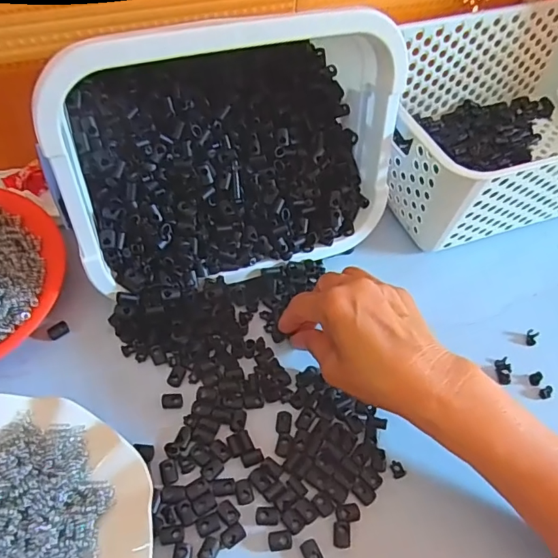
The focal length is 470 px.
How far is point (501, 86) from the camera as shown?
54.8 cm

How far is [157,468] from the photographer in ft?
1.016

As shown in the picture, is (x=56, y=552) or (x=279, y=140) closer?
(x=56, y=552)

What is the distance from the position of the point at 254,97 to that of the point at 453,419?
281 mm

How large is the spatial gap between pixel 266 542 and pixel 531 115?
0.537 metres

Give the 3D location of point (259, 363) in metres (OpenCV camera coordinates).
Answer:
(-0.015, 0.066, 0.365)

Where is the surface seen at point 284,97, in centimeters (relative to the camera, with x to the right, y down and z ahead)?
(0.4, -14.8, 38.7)

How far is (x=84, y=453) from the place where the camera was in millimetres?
294

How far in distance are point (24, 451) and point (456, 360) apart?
27.6 centimetres

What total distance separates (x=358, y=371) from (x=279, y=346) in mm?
94

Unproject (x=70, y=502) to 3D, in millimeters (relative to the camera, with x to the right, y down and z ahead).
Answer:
(-126, 135, 275)

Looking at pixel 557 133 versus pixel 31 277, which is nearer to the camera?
pixel 31 277

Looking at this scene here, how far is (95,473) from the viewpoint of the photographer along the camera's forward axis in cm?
28.8

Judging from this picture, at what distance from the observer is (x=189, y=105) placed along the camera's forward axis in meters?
0.363

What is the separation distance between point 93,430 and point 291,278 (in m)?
0.195

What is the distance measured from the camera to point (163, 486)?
30.3 centimetres

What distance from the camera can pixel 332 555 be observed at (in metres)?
0.291

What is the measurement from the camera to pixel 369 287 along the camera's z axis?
312 mm

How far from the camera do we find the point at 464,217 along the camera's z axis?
399 mm

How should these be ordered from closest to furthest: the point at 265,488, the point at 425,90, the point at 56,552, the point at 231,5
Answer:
1. the point at 56,552
2. the point at 265,488
3. the point at 231,5
4. the point at 425,90

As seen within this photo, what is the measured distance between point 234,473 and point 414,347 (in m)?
0.146

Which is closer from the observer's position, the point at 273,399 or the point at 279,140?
the point at 273,399

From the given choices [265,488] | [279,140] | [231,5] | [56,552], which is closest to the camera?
[56,552]
